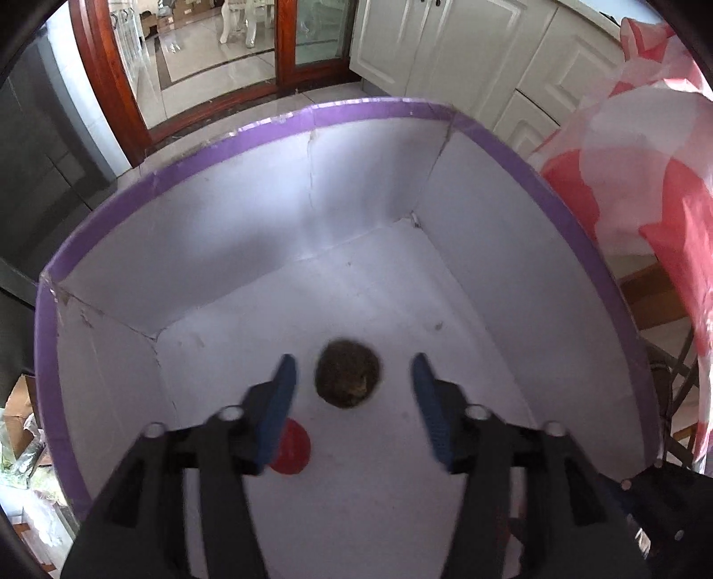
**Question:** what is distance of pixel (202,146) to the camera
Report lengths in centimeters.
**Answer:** 9.0 centimeters

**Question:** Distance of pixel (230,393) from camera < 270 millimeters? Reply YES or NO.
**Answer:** YES

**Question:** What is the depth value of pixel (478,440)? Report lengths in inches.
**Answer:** 2.4 inches

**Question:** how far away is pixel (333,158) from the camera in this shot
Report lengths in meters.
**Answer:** 0.137 meters

